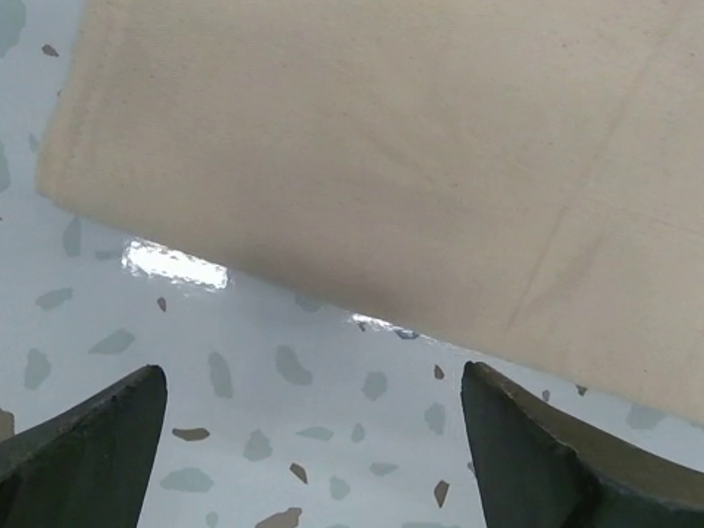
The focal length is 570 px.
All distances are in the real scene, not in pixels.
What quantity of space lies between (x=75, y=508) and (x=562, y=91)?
174mm

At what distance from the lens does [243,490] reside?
0.743 feet

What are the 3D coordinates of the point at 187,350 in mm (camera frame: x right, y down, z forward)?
(-61, 32, 210)

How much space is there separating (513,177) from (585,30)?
4.9 centimetres

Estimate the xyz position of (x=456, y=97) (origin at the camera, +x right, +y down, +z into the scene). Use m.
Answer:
(0.033, -0.053, 0.185)

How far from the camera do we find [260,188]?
19.3 cm

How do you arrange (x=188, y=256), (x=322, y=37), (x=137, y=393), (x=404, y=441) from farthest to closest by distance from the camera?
(x=404, y=441)
(x=188, y=256)
(x=322, y=37)
(x=137, y=393)

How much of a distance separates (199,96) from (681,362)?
0.637 feet

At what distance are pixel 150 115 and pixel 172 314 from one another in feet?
0.227

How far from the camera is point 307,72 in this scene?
0.600 ft

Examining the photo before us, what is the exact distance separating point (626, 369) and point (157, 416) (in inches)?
6.49

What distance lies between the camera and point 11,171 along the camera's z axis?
0.629ft

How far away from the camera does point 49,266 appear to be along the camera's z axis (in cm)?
20.1

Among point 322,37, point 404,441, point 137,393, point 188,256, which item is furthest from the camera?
point 404,441

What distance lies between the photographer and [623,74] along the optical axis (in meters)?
0.182

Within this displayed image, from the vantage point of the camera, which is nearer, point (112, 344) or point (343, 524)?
point (112, 344)

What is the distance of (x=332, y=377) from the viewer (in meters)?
0.213

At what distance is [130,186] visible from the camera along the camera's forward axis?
0.633ft

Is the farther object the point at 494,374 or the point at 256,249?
the point at 256,249

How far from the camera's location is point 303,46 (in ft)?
0.593

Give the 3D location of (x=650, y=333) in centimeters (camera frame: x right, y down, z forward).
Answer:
(10.8, 2.5, 20.6)

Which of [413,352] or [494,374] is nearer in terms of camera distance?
[494,374]

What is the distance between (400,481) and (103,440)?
0.482ft
